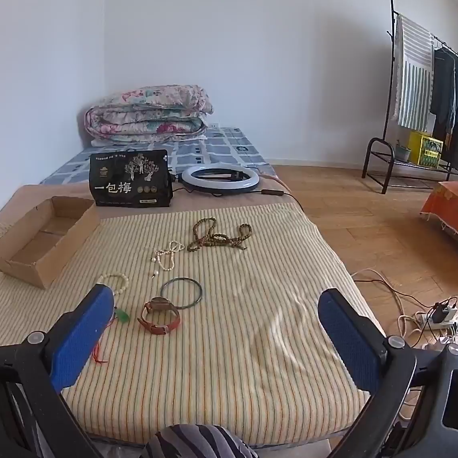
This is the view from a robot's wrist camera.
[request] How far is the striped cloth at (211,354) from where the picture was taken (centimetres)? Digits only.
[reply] 30.4
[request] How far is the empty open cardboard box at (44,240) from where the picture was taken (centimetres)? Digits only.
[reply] 50.1
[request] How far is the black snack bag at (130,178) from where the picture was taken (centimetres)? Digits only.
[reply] 64.9
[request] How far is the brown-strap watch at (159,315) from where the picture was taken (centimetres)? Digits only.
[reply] 36.1
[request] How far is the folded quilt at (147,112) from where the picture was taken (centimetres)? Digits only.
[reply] 128.4
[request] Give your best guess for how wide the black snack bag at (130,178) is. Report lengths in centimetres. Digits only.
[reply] 15.7
